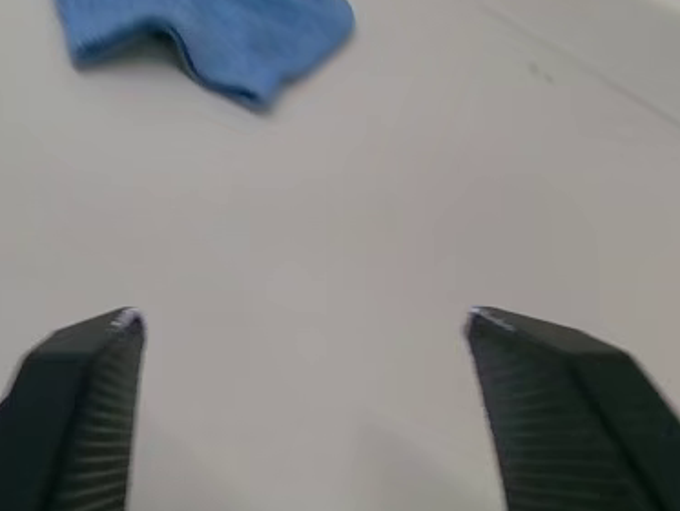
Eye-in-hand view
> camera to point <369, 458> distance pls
roughly 138 millimetres
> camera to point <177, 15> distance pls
roughly 210 millimetres
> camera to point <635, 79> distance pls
roughly 293 millimetres
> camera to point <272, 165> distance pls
roughly 191 millimetres
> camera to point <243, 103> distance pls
roughly 202 millimetres
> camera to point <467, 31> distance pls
roughly 272 millimetres
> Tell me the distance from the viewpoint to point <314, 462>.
roughly 135 millimetres
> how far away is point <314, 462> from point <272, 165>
roughly 85 millimetres
